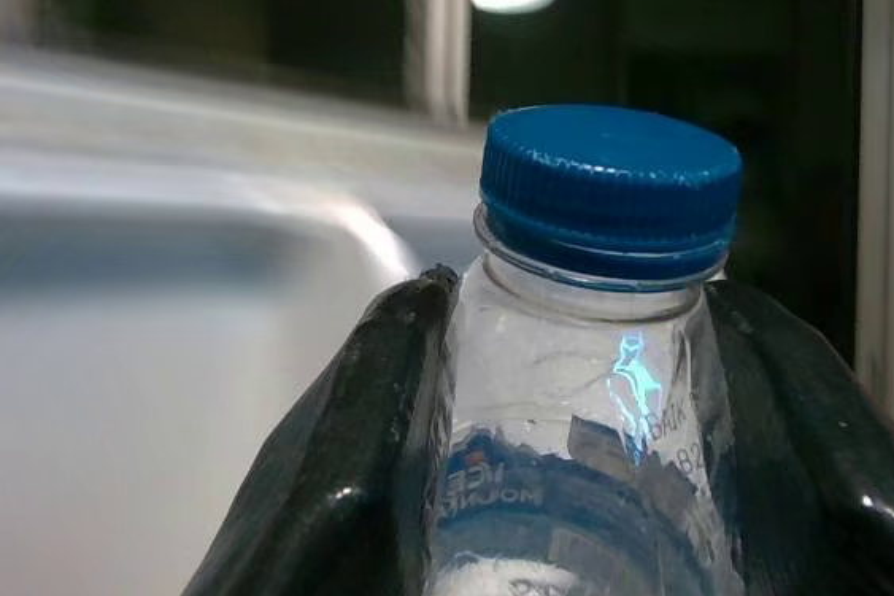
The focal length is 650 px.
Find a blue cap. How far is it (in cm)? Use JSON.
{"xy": [605, 193], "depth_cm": 6.7}
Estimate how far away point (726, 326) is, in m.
0.079
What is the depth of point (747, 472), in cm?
7.3
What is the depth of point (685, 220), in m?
0.070
